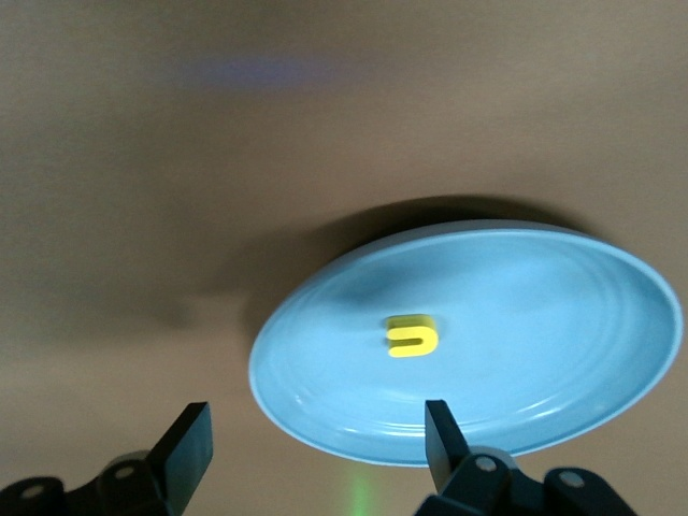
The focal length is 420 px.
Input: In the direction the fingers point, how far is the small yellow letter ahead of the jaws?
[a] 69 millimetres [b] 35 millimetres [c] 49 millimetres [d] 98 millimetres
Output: [b] 35 millimetres
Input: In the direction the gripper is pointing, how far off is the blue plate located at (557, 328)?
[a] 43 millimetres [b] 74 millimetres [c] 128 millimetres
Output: [a] 43 millimetres
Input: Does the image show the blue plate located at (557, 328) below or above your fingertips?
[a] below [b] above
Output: [b] above
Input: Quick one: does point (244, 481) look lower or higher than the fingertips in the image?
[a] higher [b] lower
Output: [b] lower
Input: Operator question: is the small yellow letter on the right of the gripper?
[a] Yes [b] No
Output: [a] Yes
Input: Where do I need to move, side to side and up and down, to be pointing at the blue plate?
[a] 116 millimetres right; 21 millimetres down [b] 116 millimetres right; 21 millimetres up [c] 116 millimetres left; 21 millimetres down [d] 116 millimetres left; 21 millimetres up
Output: [b] 116 millimetres right; 21 millimetres up
